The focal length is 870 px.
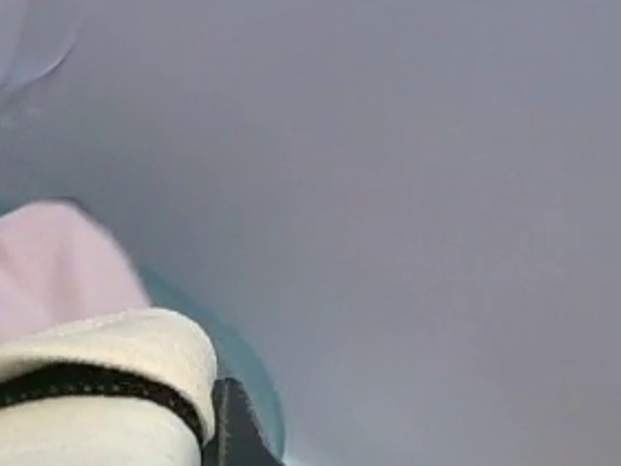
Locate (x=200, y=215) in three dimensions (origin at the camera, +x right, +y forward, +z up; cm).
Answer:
(-6.8, 52.6, 1.0)

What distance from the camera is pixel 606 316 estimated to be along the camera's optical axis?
0.472 m

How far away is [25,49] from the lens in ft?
1.626

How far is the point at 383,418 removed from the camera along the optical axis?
56.1 cm

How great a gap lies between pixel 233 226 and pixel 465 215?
0.138m

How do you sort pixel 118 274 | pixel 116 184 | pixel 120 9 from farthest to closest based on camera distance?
1. pixel 116 184
2. pixel 120 9
3. pixel 118 274

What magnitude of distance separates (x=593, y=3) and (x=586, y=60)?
2.6 cm

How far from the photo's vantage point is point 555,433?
0.521 m

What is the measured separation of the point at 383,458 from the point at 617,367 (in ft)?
0.554

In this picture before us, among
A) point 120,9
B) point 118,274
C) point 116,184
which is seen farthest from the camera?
point 116,184

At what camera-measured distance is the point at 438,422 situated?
54.7 centimetres

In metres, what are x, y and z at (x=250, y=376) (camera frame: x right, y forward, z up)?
(-0.039, 0.550, -0.092)

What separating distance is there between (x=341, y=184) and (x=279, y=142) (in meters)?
0.041

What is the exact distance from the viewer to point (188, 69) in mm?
477

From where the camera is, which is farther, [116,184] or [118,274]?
[116,184]

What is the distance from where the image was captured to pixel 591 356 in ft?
1.603

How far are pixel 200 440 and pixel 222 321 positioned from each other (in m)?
0.455

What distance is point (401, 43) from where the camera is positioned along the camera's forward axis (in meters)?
0.431

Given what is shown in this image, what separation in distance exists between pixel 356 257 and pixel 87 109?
18.1cm

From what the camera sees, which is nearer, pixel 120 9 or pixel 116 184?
pixel 120 9

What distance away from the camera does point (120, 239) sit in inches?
21.88

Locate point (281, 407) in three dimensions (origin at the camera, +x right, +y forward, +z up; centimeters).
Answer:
(-2.0, 58.2, -11.8)
